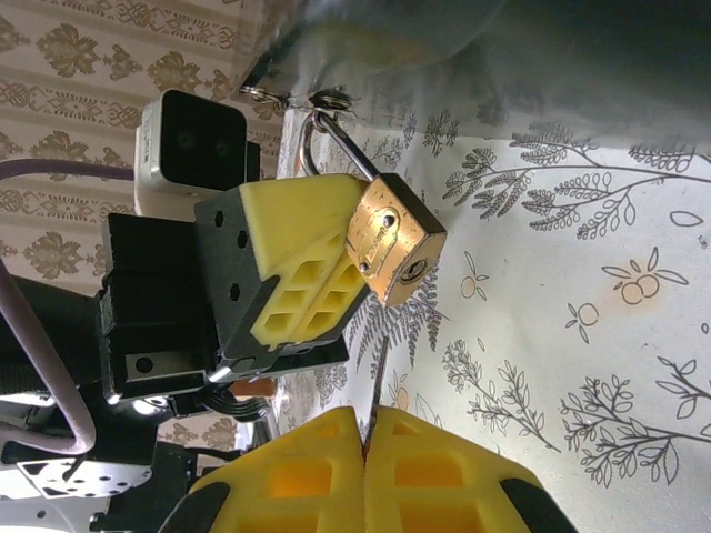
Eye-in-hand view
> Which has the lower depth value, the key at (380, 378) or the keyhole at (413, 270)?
The keyhole is closest.
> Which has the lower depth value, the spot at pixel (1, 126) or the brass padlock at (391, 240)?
The brass padlock at (391, 240) is closest.
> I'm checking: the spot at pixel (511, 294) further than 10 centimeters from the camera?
yes
